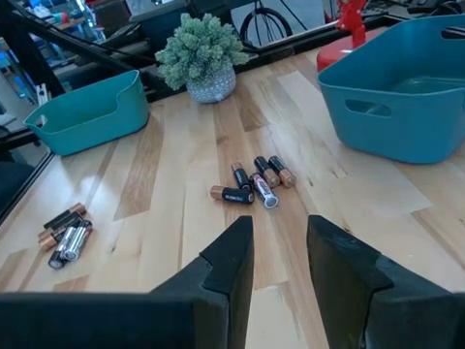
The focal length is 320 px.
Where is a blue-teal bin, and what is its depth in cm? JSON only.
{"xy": [118, 117], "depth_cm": 54.9}
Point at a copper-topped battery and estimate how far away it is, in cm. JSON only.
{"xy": [266, 171], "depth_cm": 34.3}
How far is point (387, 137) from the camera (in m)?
0.294
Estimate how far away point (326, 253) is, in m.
0.082
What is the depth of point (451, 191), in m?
0.263
